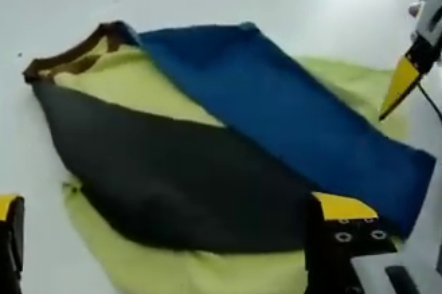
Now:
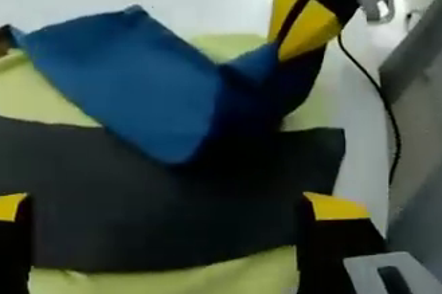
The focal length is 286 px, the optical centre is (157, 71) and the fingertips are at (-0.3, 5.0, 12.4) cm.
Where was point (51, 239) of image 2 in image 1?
[170, 221]
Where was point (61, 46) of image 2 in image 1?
[180, 49]
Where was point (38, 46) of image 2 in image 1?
[156, 46]
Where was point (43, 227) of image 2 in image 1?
[164, 212]
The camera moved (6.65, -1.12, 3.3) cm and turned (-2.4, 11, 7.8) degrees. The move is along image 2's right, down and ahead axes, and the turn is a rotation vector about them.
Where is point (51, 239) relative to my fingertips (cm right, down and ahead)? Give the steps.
In image 1: (170, 221)
Lens distortion: too large to triangulate
Estimated depth ≈ 15.4 cm
Right of the camera ≈ -6.9 cm
Down from the camera ≈ 11.0 cm
From the fingertips = (right, down, depth) - fingertips = (-6.9, 11.0, 15.4) - (-0.3, 5.0, 12.4) = (-6.6, 6.0, 3.0) cm
Between the fingers? no
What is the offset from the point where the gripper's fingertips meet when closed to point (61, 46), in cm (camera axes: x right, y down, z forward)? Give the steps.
In image 1: (180, 49)
Lens distortion: too large to triangulate
Estimated depth ≈ 31.5 cm
Right of the camera ≈ -11.1 cm
Down from the camera ≈ -2.9 cm
From the fingertips = (right, down, depth) - fingertips = (-11.1, -2.9, 31.5) - (-0.3, 5.0, 12.4) = (-10.8, -7.9, 19.1) cm
Between the fingers? no
